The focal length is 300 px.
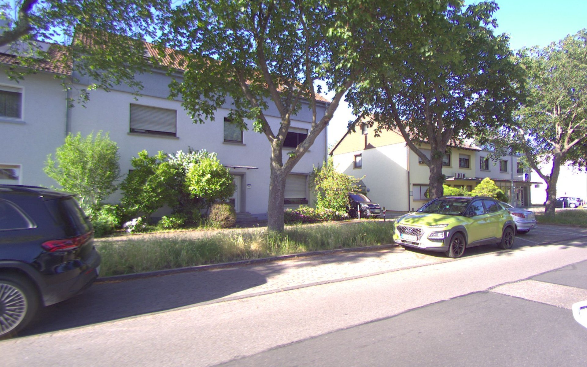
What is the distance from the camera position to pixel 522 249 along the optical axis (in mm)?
8275

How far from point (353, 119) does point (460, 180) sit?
72.7 feet

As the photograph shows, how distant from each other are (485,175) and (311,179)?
1798 centimetres

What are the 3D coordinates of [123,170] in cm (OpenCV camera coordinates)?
(-779, -66, 1362)

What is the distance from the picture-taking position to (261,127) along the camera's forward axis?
27.9ft

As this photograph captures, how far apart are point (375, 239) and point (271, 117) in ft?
36.0

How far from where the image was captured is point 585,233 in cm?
1181

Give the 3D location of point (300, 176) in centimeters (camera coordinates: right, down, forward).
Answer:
(30, -60, 1927)

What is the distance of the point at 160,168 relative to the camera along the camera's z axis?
497 inches

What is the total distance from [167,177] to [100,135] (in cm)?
352

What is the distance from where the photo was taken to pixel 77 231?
4039mm

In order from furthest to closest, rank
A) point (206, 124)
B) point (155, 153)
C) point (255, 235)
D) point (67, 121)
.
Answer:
point (206, 124) > point (155, 153) > point (67, 121) > point (255, 235)

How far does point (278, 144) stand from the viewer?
28.0ft

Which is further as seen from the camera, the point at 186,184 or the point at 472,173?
the point at 472,173

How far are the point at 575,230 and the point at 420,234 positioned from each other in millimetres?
10072

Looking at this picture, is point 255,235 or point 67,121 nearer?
point 255,235

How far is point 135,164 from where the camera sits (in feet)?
45.4

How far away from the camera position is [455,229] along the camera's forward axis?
7.97m

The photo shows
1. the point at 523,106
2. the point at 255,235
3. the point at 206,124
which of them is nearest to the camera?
the point at 255,235

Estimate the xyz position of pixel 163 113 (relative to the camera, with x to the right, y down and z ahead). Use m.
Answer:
(-6.47, -3.41, 14.72)

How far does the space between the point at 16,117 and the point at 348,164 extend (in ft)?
81.3

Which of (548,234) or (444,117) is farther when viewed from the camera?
(444,117)

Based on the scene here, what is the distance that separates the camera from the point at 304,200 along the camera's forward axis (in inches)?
756
